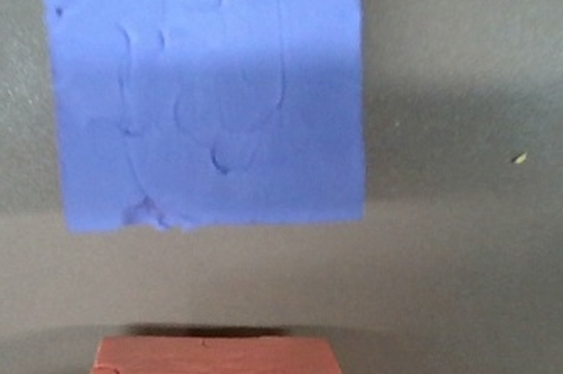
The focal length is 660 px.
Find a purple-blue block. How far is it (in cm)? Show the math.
Position in the image: (204, 34)
Opposite edges: (53, 77), (359, 67)
Size in the image = sqrt((359 - 53)^2 + (77 - 67)^2) = 306 px
Physical size ≈ 5.9 cm
Distance from the camera = focal length * physical size / size in the image = 660 * 5.9 / 306 = 12.7 cm
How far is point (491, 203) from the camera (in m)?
0.195
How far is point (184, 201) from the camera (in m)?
0.130
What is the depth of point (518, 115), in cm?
19.0
